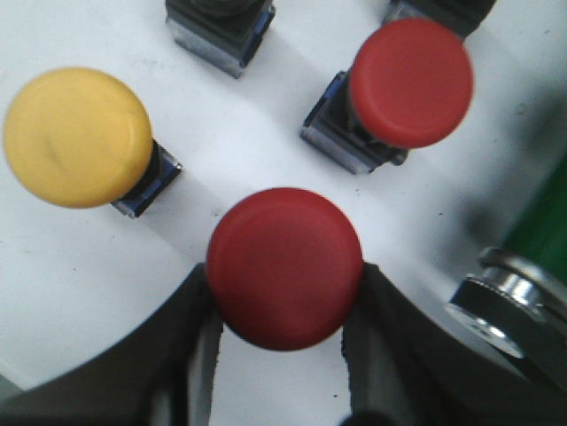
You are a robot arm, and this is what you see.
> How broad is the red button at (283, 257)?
approx. 1.6 inches
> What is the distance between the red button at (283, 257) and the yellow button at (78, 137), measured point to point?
approx. 2.5 inches
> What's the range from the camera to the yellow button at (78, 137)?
approx. 4.6 inches
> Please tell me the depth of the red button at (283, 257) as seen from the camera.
approx. 4.3 inches
